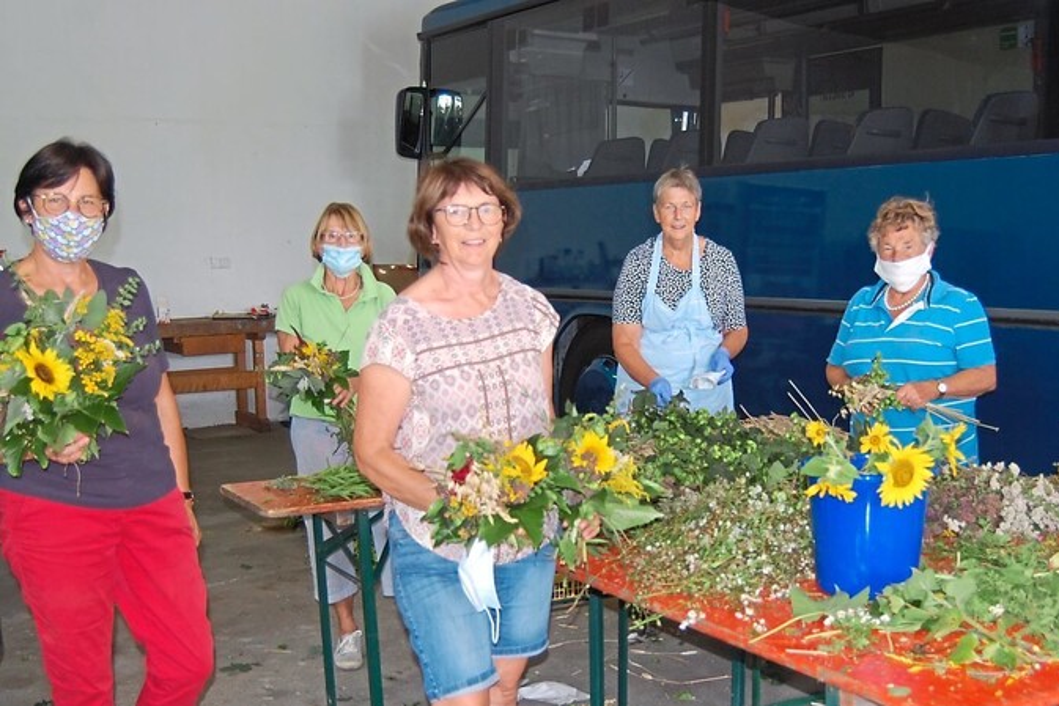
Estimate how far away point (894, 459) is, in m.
2.514
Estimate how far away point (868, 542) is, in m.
2.559
